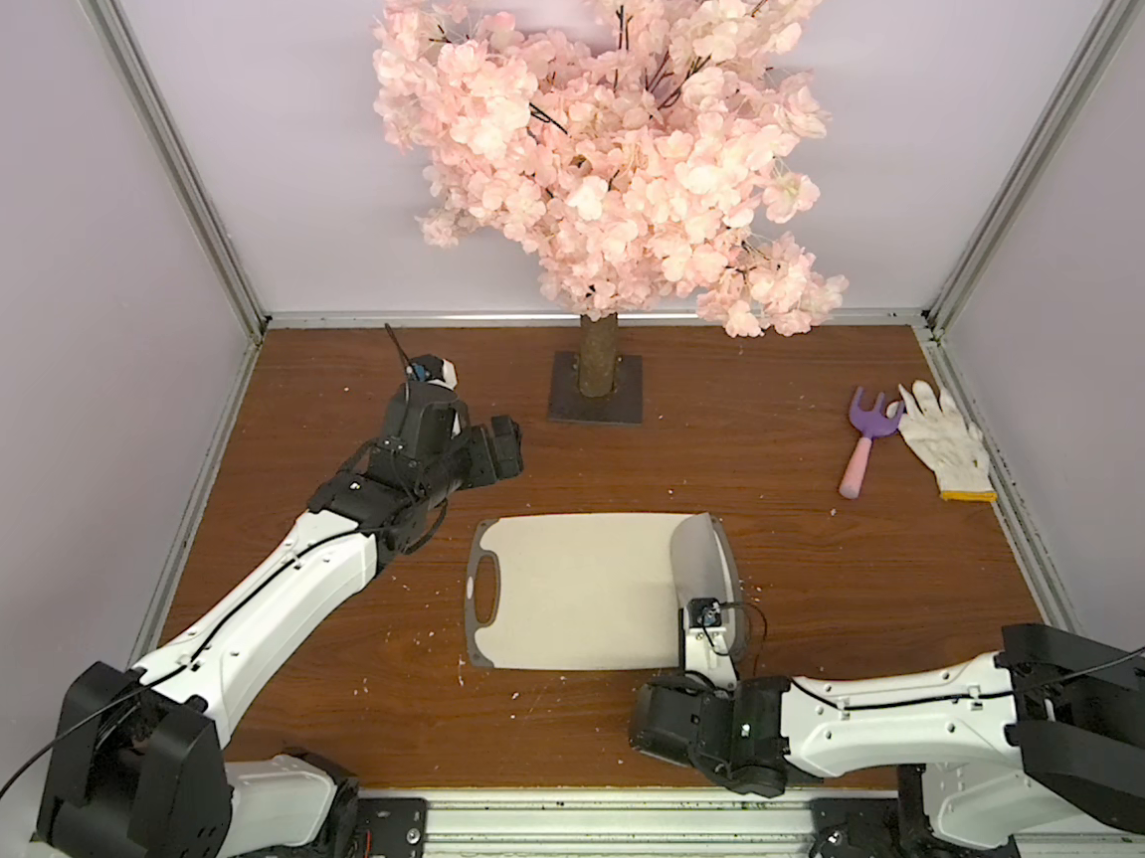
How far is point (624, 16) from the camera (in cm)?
75.4
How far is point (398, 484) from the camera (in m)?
0.623
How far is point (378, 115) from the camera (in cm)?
76.0
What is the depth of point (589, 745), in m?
0.810
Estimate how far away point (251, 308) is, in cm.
123.9
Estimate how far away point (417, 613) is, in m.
0.909
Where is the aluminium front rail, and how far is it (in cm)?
(467, 839), 76.3 cm
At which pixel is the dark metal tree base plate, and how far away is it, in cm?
(567, 400), 112.5 cm
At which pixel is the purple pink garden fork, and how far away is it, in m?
(875, 422), 1.075 m
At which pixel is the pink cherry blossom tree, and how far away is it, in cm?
(647, 151), 65.9 cm
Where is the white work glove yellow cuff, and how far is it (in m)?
(957, 452), 1.054 m
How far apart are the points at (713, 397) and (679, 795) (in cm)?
56.7
